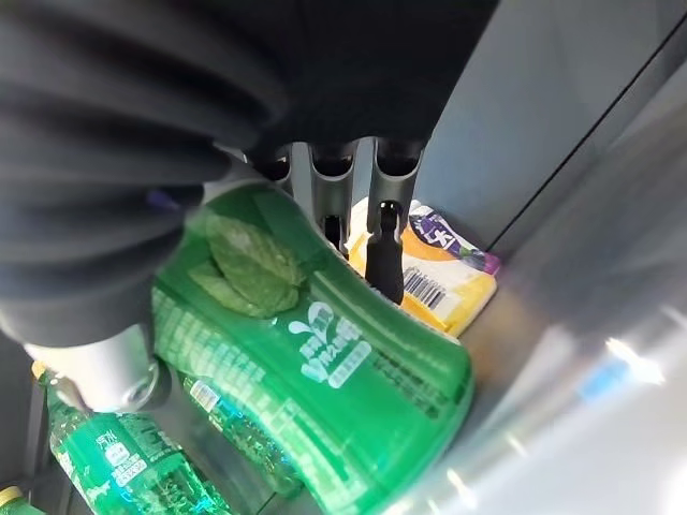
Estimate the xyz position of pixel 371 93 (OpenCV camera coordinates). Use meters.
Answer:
(0.009, -0.037, 0.069)

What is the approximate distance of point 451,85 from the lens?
0.07m

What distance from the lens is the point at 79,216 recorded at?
0.05 metres

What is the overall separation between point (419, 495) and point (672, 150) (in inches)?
5.23

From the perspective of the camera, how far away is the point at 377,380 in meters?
0.07

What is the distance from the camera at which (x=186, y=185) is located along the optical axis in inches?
2.19

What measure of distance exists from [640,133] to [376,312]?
16.1 centimetres

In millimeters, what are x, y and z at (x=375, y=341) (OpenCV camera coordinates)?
(11, 15, 76)

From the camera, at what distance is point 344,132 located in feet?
0.26

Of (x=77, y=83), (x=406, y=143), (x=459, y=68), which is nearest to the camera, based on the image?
(x=77, y=83)

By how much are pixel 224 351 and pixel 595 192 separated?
16.4 cm

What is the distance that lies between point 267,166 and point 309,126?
0.03 m

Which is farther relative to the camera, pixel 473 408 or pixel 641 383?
pixel 473 408

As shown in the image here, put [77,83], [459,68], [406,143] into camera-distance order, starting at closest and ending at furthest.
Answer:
1. [77,83]
2. [459,68]
3. [406,143]

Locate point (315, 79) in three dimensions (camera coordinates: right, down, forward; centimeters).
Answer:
(-0.2, -3.5, 6.1)

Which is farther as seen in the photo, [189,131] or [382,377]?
[382,377]

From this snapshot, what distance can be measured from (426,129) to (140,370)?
0.09 metres

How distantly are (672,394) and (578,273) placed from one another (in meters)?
0.06

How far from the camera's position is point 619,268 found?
8.6 centimetres

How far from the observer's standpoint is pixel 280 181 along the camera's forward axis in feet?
0.38

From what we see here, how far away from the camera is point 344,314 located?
0.252ft

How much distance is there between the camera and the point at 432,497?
3.16 inches

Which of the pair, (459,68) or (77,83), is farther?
(459,68)
